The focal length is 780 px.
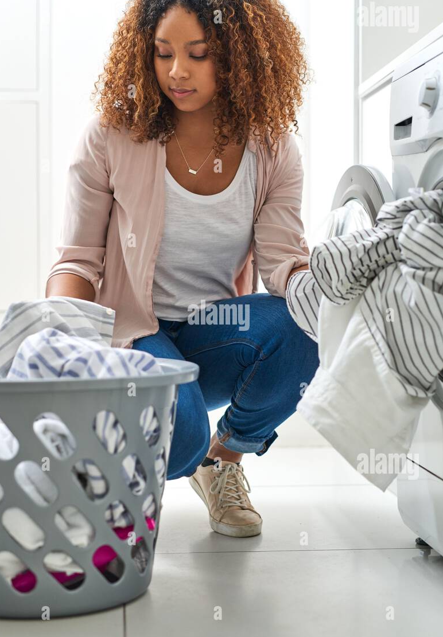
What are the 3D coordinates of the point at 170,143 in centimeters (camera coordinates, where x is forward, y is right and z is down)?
(144, -9, -32)

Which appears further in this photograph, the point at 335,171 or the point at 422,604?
the point at 335,171

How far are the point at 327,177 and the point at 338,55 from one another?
1.07ft

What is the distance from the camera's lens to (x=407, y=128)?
48.8 inches

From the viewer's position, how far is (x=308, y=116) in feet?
7.70

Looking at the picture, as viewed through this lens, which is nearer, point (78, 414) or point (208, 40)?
point (78, 414)

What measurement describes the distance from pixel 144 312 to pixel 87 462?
1.66 ft

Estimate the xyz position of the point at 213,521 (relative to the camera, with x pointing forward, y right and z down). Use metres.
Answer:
(1.40, -0.02, 0.37)

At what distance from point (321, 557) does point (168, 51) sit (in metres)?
0.89

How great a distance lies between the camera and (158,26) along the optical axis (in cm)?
138

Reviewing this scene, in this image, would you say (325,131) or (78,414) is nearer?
(78,414)

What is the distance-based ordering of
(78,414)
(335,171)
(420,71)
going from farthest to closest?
(335,171)
(420,71)
(78,414)

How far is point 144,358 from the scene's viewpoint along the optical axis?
0.98 meters

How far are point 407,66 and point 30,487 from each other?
0.87 meters

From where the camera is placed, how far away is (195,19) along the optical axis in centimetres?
134

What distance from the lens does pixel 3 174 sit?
2.16 meters

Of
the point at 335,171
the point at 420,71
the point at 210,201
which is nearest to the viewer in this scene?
the point at 420,71

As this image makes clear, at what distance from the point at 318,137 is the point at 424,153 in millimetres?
1148

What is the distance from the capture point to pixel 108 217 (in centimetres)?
145

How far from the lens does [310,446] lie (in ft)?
7.66

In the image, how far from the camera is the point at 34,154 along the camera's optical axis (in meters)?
2.17

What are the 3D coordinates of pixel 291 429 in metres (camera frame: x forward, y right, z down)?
(2.33, 0.21, 0.33)

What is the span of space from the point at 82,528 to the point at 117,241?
0.65 m
